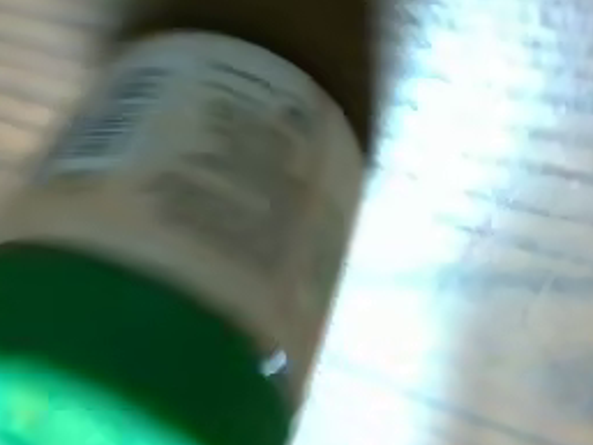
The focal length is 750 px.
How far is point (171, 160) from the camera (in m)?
0.124
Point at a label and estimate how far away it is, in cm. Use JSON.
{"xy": [204, 162], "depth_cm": 12.5}
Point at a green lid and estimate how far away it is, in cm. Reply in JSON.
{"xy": [86, 400], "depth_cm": 10.4}
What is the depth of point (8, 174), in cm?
20.6
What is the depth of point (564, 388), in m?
0.198
